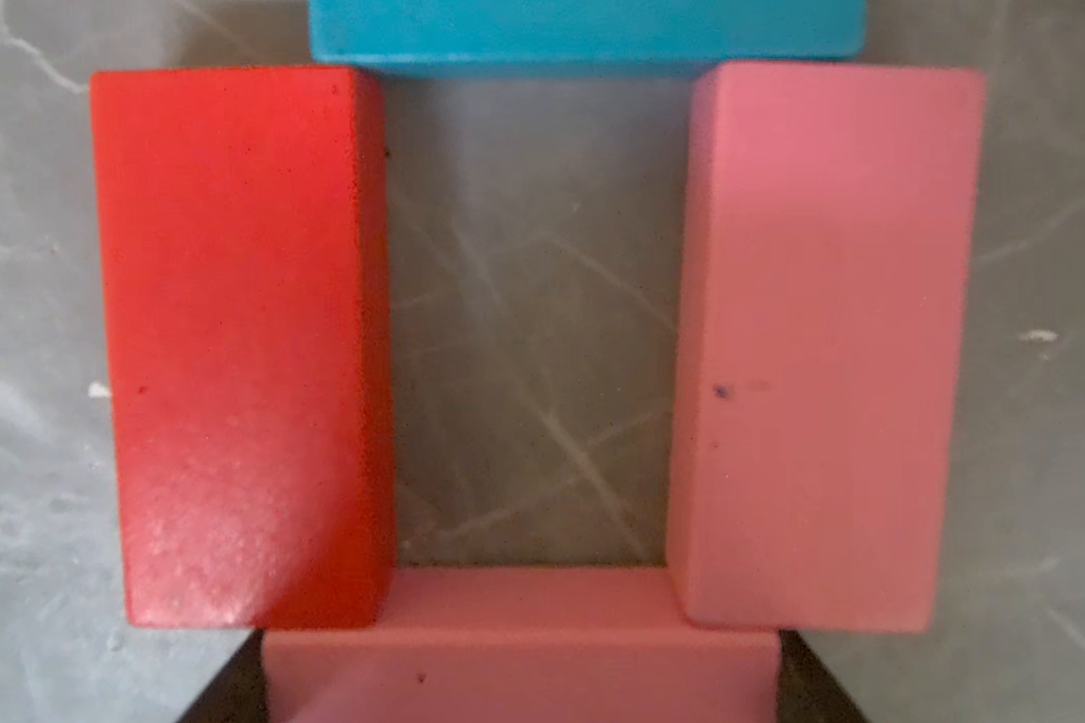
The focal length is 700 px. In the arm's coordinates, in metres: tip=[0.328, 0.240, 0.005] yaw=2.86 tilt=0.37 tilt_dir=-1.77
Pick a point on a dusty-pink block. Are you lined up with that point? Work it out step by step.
Dusty-pink block: pixel (516, 719)
Spot straight below the gripper: (514, 657)
Error right in the picture: about 0.000 m
Error up in the picture: about 0.002 m
Picture right, in the arm's axes = (cos(yaw), sin(yaw)) = (cos(2.86), sin(2.86)) = (-0.961, 0.278)
Picture up, in the arm's axes = (-sin(yaw), cos(yaw)) = (-0.278, -0.961)
Move = error right * picture right + error up * picture up = 0.000 * (-0.961, 0.278) + 0.002 * (-0.278, -0.961) = (-0.001, -0.002) m
New position = tip + move = (0.328, 0.240) + (-0.001, -0.002) = (0.327, 0.238) m
Length of the move = sqrt((-0.001)^2 + (-0.002)^2) = 0.002 m
Lined up (within 0.02 m)? 0.002 < 0.02, so yes
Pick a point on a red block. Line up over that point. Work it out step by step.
Red block: pixel (244, 344)
Spot straight below the gripper: (514, 657)
Error right in the picture: about -0.029 m
Error up in the picture: about 0.043 m
Picture right, in the arm's axes = (cos(yaw), sin(yaw)) = (cos(2.86), sin(2.86)) = (-0.961, 0.278)
Picture up, in the arm's axes = (-sin(yaw), cos(yaw)) = (-0.278, -0.961)
Move = error right * picture right + error up * picture up = -0.029 * (-0.961, 0.278) + 0.043 * (-0.278, -0.961) = (0.016, -0.049) m
New position = tip + move = (0.328, 0.240) + (0.016, -0.049) = (0.344, 0.191) m
Length of the move = sqrt(0.016^2 + (-0.049)^2) = 0.052 m
Lined up before the move (within 0.02 m)? 0.052 >= 0.02, so no
